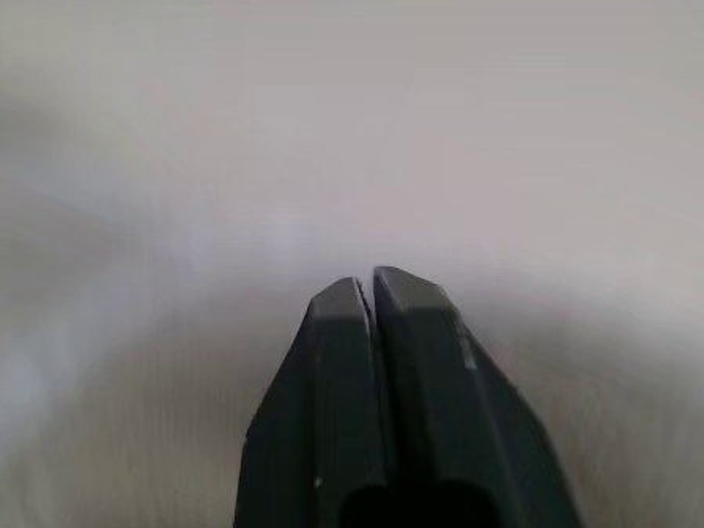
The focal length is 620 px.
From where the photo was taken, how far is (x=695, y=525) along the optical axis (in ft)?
0.288

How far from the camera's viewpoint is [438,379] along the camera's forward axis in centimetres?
6.6

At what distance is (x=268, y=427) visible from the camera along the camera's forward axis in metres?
0.066

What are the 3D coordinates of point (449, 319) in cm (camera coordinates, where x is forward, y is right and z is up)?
(7.6, 1.2, -0.7)

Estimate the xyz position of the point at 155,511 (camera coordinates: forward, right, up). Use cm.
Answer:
(9.8, -3.2, -4.0)

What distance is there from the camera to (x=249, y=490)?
0.060 metres

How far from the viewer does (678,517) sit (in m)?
0.089

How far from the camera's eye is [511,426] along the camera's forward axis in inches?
2.56

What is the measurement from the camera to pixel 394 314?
3.03 inches

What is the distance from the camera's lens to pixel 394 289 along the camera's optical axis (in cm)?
8.3

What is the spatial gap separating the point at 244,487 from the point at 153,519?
0.151ft

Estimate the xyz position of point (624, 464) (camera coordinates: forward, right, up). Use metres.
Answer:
(0.097, 0.041, -0.030)

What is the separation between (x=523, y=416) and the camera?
0.067m
